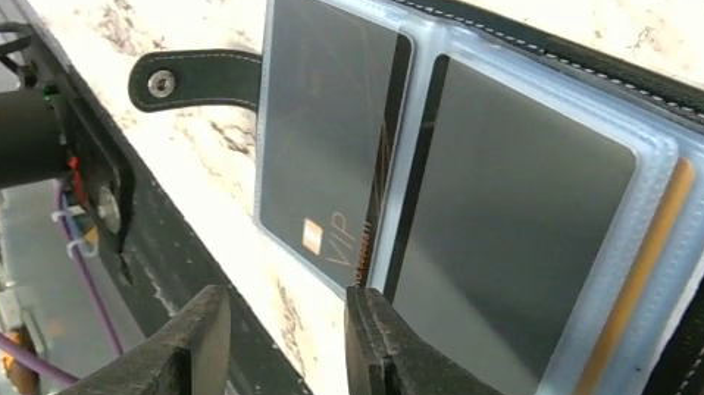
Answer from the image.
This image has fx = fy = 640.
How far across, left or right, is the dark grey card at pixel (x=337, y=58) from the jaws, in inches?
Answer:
0.5in right
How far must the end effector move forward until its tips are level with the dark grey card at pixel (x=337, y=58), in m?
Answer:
0.065m
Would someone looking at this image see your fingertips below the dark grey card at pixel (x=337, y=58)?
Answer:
yes
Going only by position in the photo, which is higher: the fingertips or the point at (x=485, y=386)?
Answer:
the fingertips
